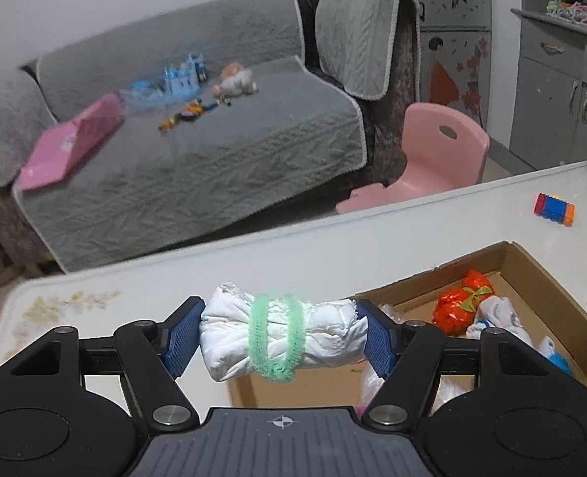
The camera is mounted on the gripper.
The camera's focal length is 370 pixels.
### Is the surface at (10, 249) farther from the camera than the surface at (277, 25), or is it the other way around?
the surface at (277, 25)

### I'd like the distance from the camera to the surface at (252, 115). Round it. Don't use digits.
one hundred seven centimetres

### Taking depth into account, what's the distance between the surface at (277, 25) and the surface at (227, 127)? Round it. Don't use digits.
sixty-three centimetres

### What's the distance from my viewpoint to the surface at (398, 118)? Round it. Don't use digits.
one hundred ten centimetres

